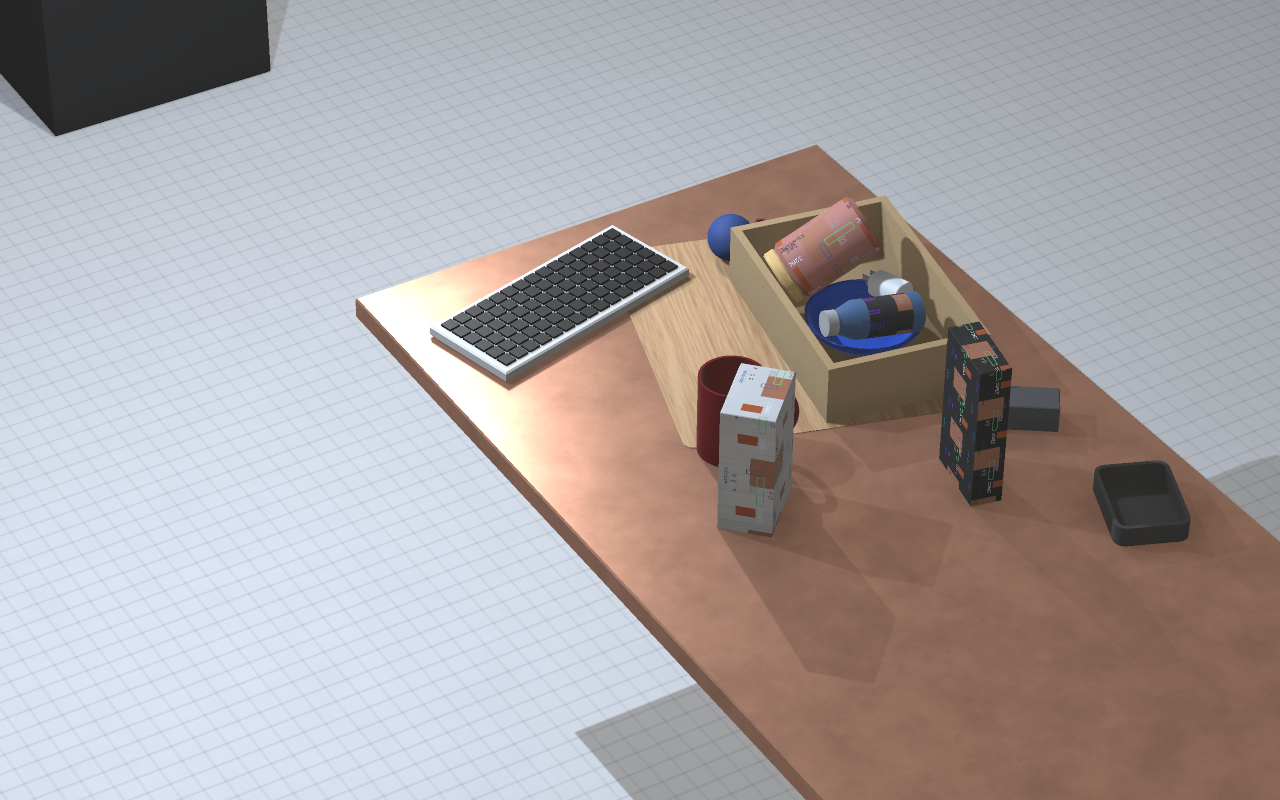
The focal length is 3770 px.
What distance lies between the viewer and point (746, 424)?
4.029 metres

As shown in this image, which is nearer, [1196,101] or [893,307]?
[893,307]

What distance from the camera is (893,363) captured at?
4.260 metres

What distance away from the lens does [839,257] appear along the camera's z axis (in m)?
4.373

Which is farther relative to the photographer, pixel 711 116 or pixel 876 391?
pixel 711 116

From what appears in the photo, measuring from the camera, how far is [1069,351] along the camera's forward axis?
5.599m

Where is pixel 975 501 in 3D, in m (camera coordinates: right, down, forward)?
(0.370, 0.112, 4.155)

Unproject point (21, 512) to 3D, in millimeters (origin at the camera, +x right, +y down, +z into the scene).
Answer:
(-867, 158, 5278)

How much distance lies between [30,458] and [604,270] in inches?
48.67

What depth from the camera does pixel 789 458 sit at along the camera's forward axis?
13.586 ft

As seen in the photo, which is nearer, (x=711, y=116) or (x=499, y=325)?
(x=499, y=325)

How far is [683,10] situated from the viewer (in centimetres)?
636.7

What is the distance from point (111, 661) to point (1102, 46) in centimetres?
215.6

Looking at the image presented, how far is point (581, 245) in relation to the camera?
4.525 metres

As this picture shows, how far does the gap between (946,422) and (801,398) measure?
0.676 feet

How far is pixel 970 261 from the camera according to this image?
5.783m

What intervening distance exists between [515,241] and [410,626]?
36.28 inches
